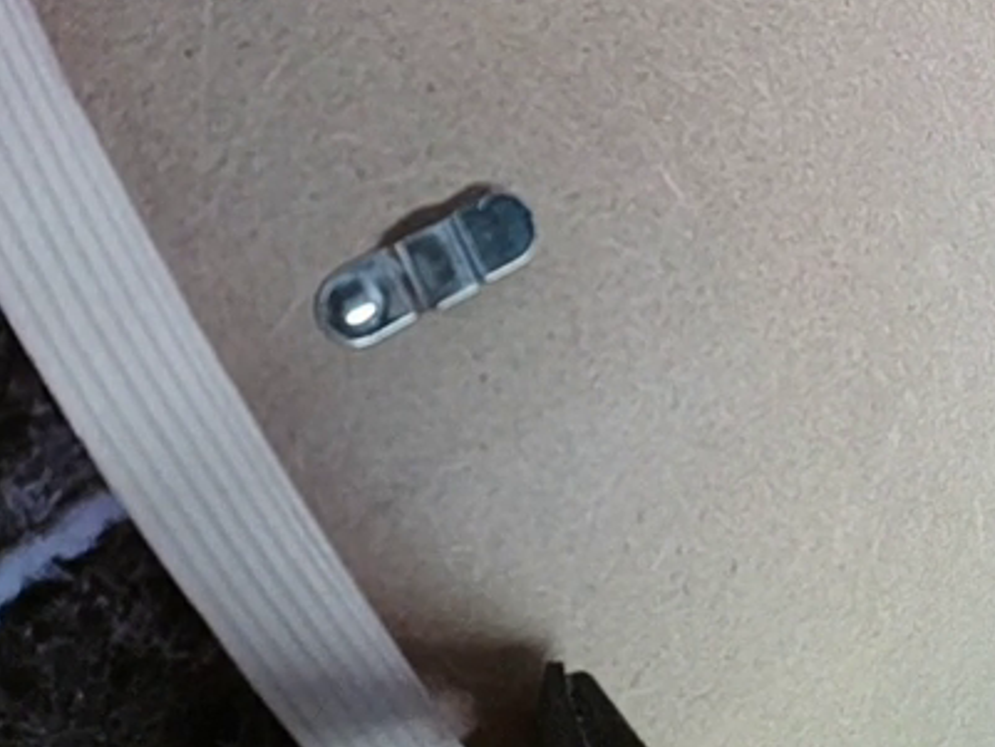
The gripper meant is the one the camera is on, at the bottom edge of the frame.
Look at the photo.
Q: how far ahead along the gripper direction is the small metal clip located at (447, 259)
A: 1.0 inches
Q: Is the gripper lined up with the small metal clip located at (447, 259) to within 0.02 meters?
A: nope
